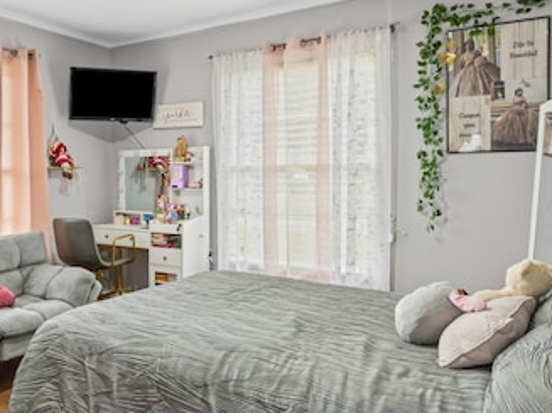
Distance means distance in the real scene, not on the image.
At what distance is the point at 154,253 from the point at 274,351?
8.84ft

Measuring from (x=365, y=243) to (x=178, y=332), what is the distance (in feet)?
7.12

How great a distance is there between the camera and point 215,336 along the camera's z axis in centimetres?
223

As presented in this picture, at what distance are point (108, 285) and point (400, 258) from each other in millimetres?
2663

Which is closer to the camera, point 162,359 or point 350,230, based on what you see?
point 162,359

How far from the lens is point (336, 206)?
4169mm

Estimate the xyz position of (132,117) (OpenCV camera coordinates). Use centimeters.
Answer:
(-134, -83, 473)

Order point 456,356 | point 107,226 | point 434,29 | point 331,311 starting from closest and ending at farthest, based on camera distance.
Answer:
point 456,356 → point 331,311 → point 434,29 → point 107,226

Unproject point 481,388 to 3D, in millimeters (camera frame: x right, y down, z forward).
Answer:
(598, 540, 1821)

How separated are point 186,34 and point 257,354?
352 cm

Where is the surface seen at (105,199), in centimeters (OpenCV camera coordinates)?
(-173, -6, 516)

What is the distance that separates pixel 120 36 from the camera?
488cm

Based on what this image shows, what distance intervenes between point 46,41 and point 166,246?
84.6 inches

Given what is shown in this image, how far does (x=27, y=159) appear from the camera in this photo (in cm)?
408

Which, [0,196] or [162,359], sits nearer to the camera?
[162,359]

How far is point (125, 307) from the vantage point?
257 cm

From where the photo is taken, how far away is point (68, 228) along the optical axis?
4.04m

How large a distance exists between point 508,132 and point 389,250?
1102mm

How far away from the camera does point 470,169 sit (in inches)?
151

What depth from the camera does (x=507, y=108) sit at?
3682 millimetres

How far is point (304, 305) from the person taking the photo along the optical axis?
9.25 ft

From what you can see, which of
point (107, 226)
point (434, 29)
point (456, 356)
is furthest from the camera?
point (107, 226)

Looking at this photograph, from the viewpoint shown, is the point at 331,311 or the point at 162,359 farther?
the point at 331,311
